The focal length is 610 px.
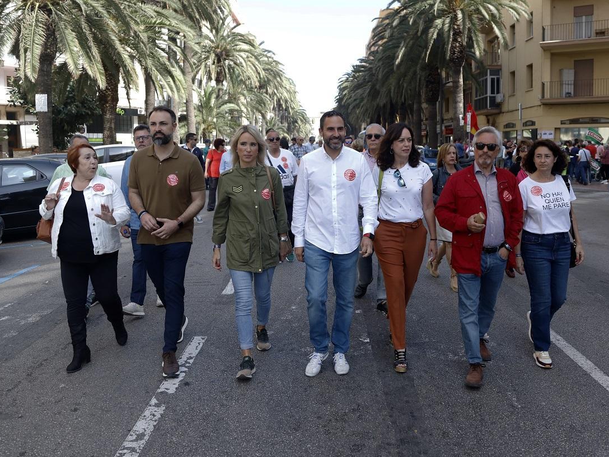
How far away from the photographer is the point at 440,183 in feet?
24.7

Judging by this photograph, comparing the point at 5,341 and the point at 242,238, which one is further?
the point at 5,341

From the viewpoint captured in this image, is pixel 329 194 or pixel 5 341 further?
pixel 5 341

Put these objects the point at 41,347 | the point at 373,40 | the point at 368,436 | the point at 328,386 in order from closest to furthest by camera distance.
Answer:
1. the point at 368,436
2. the point at 328,386
3. the point at 41,347
4. the point at 373,40

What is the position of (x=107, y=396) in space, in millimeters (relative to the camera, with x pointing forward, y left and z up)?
(4170, 1336, -1139)

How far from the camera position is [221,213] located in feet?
15.1

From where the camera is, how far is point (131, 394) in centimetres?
420

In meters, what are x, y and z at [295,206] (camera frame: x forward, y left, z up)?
(4.56, 0.06, 0.16)

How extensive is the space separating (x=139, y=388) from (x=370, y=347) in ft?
6.25

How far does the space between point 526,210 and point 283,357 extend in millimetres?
2208

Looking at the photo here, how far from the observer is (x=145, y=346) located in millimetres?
5244

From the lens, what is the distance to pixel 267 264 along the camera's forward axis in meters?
4.59

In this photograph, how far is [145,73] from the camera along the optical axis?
73.5 feet

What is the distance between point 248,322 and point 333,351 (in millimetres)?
906

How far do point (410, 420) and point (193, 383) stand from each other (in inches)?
62.3

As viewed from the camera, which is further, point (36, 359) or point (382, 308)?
point (382, 308)

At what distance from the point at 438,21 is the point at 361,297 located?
21.4 metres

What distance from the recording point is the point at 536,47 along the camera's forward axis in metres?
34.3

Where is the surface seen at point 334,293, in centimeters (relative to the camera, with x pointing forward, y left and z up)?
(712, -35, -76)

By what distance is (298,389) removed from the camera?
13.9 ft

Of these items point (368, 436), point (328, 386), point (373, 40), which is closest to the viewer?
point (368, 436)

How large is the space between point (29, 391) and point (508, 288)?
5.33 m

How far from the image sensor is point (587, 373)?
4441 mm
